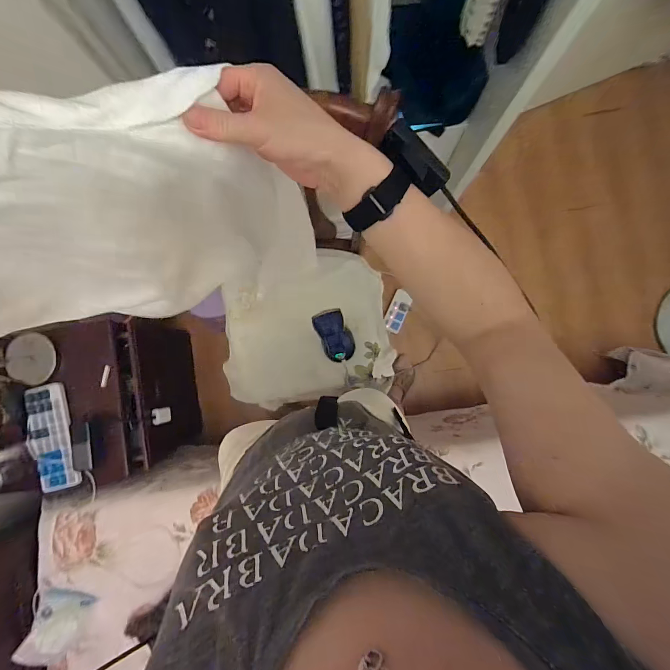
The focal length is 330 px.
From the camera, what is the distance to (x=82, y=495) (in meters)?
0.977

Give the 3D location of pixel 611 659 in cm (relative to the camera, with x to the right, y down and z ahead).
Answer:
(11.3, 13.3, 13.6)

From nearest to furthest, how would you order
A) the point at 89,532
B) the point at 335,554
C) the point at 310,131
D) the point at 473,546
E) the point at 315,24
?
the point at 473,546, the point at 335,554, the point at 310,131, the point at 315,24, the point at 89,532

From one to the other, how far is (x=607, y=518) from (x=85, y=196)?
434mm

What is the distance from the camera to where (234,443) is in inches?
27.30

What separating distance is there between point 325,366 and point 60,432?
777mm

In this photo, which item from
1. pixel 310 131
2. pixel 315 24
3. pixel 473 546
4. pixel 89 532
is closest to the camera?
pixel 473 546

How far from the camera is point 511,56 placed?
647mm

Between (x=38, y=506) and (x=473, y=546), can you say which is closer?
(x=473, y=546)

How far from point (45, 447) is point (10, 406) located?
0.194 m

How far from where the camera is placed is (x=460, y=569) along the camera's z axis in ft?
0.605

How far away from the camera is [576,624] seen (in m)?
0.146

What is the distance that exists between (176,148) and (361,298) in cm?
68.3

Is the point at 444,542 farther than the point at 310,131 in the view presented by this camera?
No

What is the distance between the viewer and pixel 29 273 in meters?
0.294

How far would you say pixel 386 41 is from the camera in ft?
2.118

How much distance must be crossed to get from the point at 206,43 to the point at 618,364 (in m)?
1.834

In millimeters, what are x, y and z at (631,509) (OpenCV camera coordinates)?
(188, 111, 211)

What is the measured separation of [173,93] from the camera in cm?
23.5

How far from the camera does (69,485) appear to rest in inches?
36.17

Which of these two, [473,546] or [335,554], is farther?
[335,554]

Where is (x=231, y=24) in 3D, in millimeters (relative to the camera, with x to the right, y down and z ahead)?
(-161, -483, 514)

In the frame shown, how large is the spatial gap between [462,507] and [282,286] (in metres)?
0.775
